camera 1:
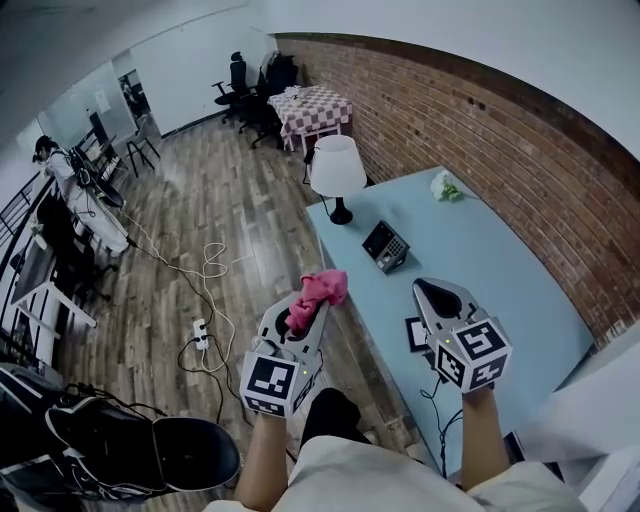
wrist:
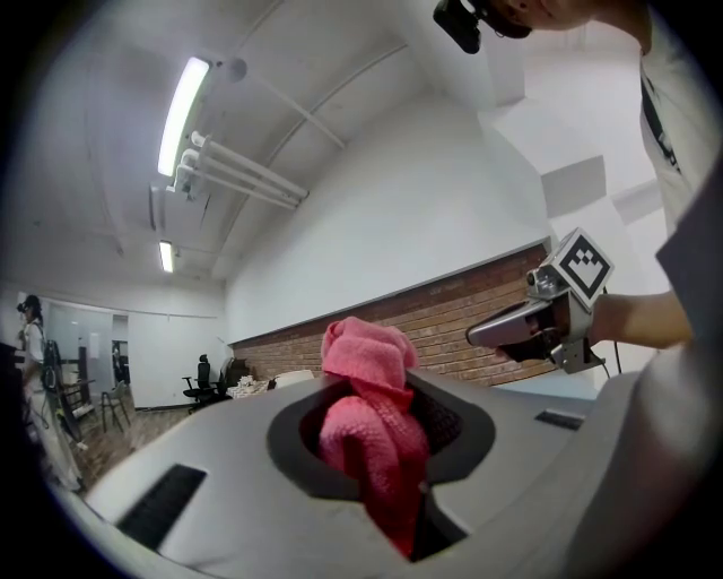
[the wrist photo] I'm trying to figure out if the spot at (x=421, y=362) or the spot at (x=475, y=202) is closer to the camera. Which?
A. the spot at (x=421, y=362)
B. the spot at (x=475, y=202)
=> B
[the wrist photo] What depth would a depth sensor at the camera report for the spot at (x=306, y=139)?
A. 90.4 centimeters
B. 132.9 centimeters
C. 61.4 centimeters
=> B
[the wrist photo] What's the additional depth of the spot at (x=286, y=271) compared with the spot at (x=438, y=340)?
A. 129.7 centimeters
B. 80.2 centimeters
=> B
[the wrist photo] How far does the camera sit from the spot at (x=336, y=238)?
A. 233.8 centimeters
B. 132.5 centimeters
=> B
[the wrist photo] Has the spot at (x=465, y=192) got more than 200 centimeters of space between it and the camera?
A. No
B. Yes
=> A
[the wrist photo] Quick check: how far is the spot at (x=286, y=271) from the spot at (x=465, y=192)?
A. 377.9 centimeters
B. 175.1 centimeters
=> B
